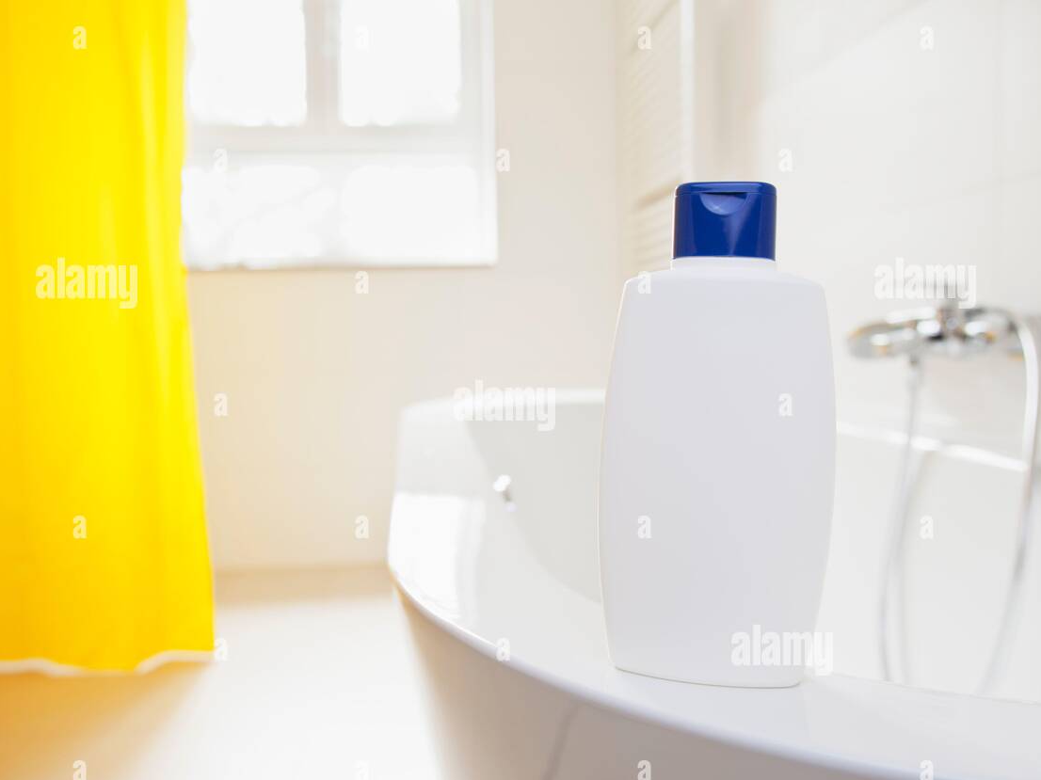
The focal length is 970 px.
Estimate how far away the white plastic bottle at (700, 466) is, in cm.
44.0
